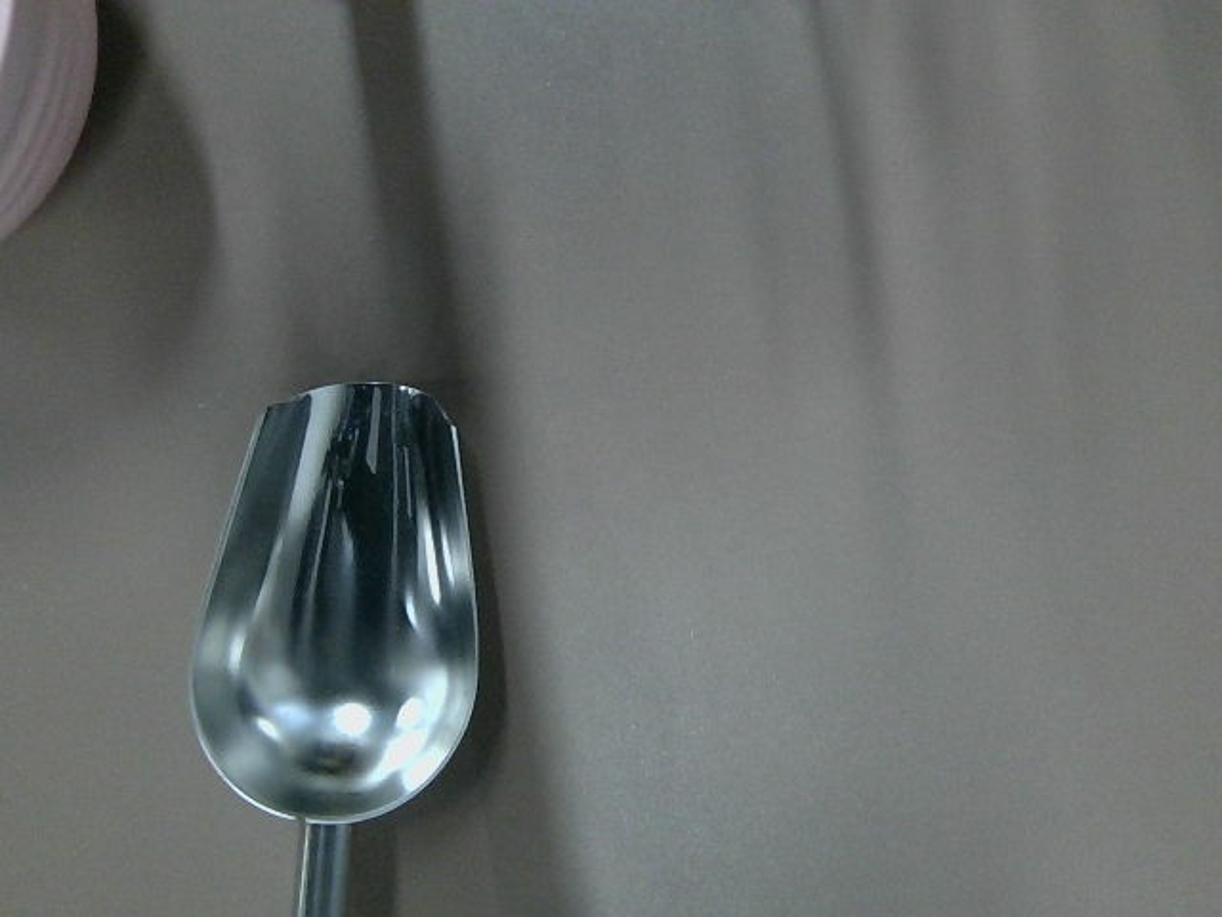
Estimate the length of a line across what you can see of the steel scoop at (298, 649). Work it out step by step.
Actual span ≈ 9.5 cm
Endpoints: (195, 649), (478, 649)
Span in the image = 478 - 195 = 283 px
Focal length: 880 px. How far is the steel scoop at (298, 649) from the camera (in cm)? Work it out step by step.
Depth = focal length * actual span / span in the image = 880 * 9.5 / 283 = 29.5 cm
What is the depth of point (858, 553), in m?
0.32
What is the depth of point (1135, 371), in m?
0.31
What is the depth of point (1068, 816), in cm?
33.0
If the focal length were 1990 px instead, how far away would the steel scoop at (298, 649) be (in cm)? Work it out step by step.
Depth = focal length * actual span / span in the image = 1990 * 9.5 / 283 = 66.8 cm
